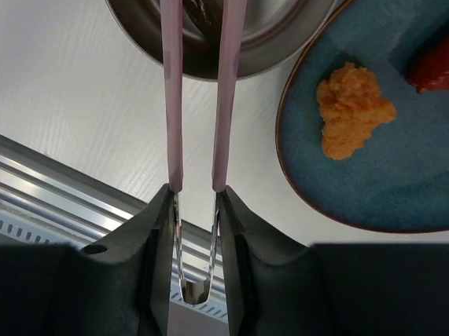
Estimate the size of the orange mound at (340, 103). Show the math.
Real size: about 4.6 cm
Endpoints: (322, 80), (368, 137)
Size in the image = sqrt((368 - 322)^2 + (137 - 80)^2) = 73 px
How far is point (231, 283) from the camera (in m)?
0.094
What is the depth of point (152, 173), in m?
0.282
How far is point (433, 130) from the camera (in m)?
0.218
